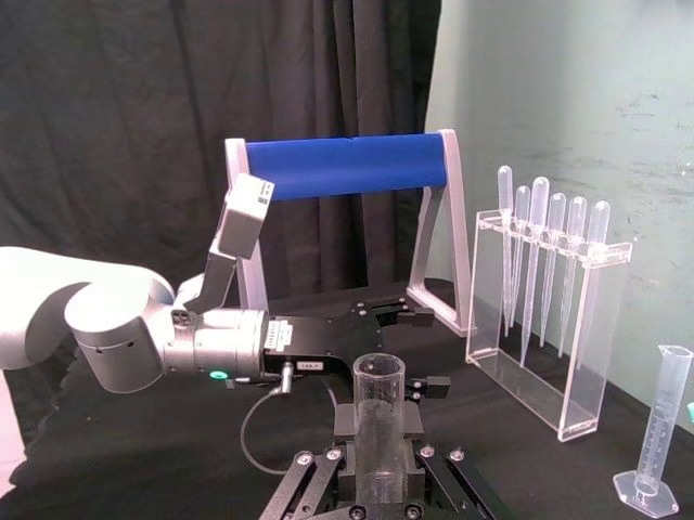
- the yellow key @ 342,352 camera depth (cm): no yellow key in view
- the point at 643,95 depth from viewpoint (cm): 68.8
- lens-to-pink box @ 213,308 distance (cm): not visible
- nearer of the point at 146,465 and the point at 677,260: point at 146,465
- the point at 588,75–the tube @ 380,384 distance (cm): 86.7
